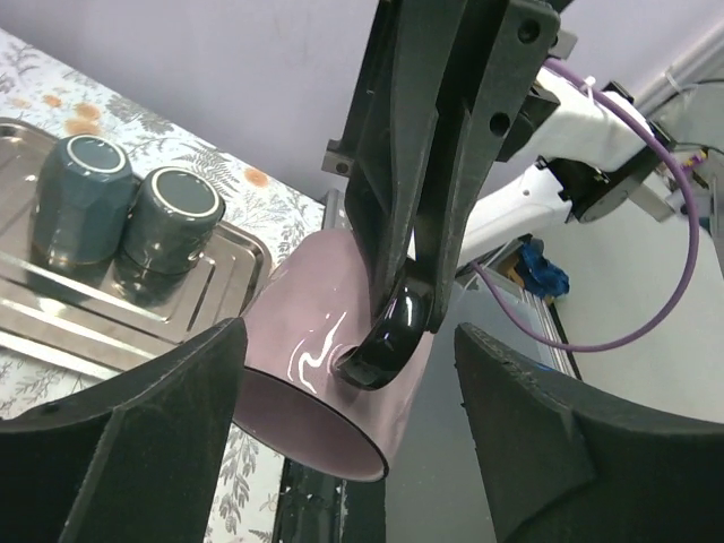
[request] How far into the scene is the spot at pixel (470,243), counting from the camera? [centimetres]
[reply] Roughly 49.5 cm.
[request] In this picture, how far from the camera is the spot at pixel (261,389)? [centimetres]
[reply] Its depth is about 20.8 cm.
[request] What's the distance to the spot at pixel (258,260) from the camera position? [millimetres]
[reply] Roughly 588 mm from the viewpoint.
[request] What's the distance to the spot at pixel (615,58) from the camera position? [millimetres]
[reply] Close to 619 mm.
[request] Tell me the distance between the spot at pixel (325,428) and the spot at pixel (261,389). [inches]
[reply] roughly 1.4 in
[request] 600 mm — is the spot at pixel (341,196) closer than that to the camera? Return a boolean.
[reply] False
